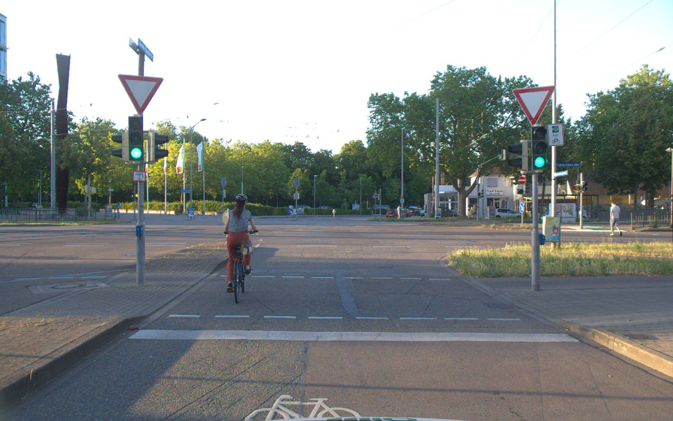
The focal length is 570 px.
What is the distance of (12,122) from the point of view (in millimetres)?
59157

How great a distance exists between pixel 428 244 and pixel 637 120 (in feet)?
140

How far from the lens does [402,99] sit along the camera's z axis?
64.7 m

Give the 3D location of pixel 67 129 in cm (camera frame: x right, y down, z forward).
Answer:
(-3247, -878, 6701)

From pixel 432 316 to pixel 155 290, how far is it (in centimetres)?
524

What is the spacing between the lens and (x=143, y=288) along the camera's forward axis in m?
10.6

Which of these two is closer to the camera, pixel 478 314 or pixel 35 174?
pixel 478 314

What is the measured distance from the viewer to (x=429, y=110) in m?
63.8

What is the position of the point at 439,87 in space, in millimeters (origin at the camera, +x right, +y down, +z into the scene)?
(11060, -12961, 64636)

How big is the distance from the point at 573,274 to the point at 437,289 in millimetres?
4305

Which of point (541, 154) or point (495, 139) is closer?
point (541, 154)

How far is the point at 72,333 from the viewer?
6.47 m

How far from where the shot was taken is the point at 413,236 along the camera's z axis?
2716 centimetres

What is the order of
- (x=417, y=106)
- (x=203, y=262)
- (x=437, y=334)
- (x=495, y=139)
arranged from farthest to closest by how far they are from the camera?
1. (x=495, y=139)
2. (x=417, y=106)
3. (x=203, y=262)
4. (x=437, y=334)

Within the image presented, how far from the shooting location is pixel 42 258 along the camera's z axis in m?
17.1

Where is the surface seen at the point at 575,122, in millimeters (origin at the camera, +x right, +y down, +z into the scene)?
(27731, -9519, 67108)

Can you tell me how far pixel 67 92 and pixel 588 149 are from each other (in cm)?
6138

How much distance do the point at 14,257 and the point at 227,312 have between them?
39.9 feet

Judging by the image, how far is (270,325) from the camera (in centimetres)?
780

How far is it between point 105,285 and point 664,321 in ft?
32.1

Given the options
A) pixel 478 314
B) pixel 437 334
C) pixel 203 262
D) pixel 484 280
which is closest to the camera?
pixel 437 334

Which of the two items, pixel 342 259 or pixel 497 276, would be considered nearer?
pixel 497 276

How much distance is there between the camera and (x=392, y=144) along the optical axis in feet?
207
